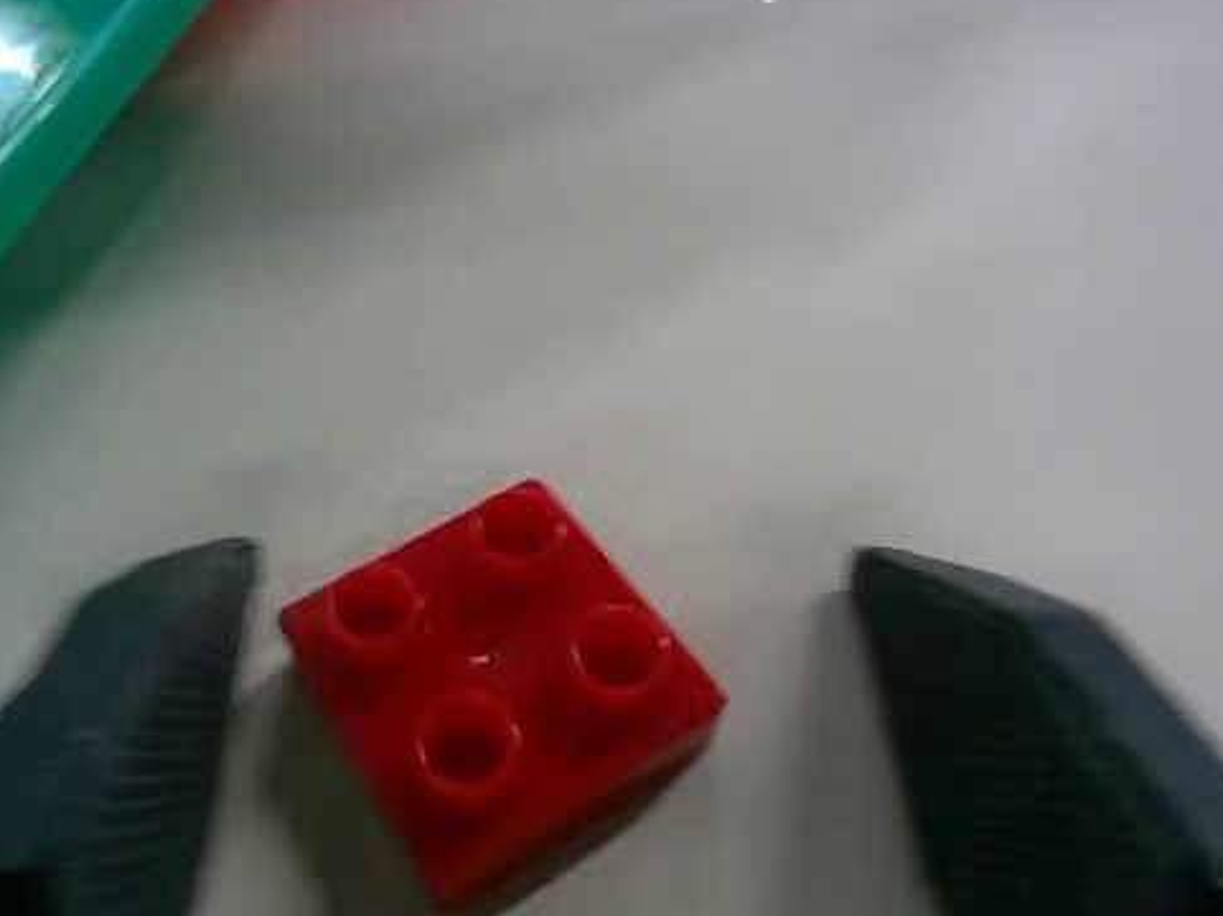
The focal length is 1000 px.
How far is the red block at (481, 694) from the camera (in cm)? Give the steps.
Real span ≈ 3.0 cm
Edges: (356, 769), (642, 599)
Apparent span = sqrt((642 - 356)^2 + (769 - 599)^2) = 333 px
Distance = focal length * real span / apparent span = 1000 * 3.0 / 333 = 9.0 cm
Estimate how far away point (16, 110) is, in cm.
10.6
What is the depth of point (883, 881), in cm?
8.7
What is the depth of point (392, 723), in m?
0.086
